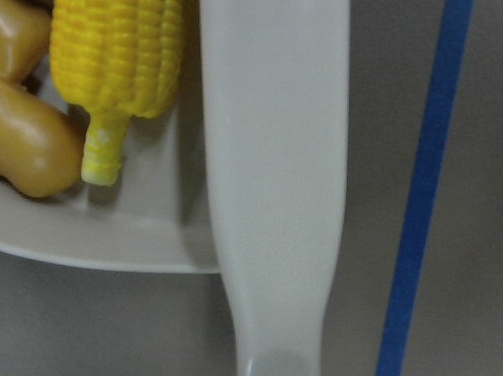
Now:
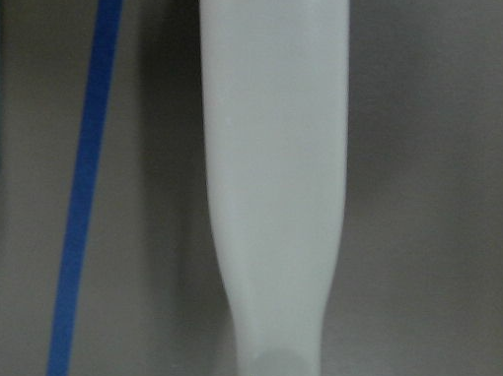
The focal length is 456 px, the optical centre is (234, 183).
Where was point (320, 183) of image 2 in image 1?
moved
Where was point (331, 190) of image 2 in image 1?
moved
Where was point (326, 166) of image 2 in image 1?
moved
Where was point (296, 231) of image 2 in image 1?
moved
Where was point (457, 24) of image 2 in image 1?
out of view
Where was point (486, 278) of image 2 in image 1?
out of view
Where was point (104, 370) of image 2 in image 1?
out of view
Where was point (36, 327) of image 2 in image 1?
out of view
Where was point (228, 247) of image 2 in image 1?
moved
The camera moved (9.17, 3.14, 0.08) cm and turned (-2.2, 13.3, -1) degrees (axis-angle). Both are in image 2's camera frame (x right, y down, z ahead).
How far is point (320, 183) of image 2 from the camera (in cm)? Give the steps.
Same point in image 1: it moved, so can't triangulate
Depth ≈ 11.9 cm
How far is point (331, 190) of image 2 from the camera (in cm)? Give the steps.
Same point in image 1: it moved, so can't triangulate
Depth ≈ 12.1 cm
